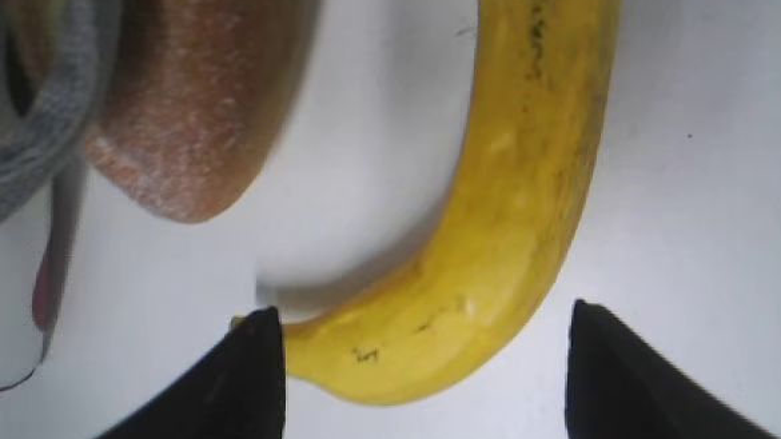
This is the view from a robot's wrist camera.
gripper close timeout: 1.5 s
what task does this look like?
Probably picking up a banana

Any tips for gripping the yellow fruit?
Close gently across its middle so the soft flesh doesn't bruise.

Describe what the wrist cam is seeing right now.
A yellow banana with a few dark marks lies on a pale, whitish surface, running from the top of the view toward the lower left. At the upper left there's a brownish rounded object with a grey curved piece in front of it, plus something thin and dark red at the left side. Two dark gripper fingers show at the bottom edge.

Estimate how much forward motion is left before the fingertips draw even with the point at (202,68).
Still 9.6 cm.

up or down, tool frame, gripper line to the point at (202,68), how far
The point at (202,68) is 3.3 cm up.

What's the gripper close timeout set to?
The gripper close timeout is 1.5 s.

